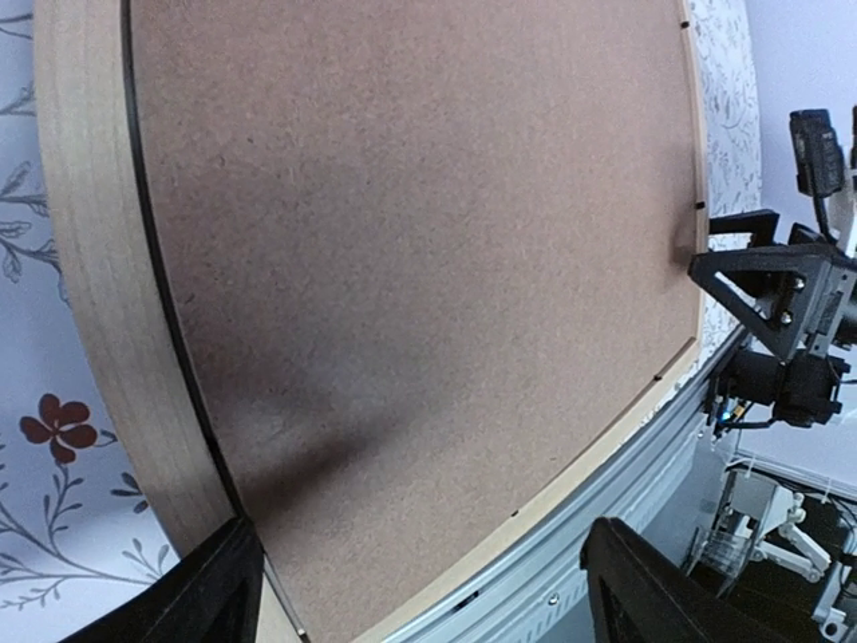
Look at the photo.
**For alignment with the brown backing board at (423, 204), how much vertical motion in the tool frame does the gripper need?**
Go 6.1 cm up.

**What distance along the pointing axis separates the jaws from the brown backing board at (423, 204)?**
Something like 6.3 cm.

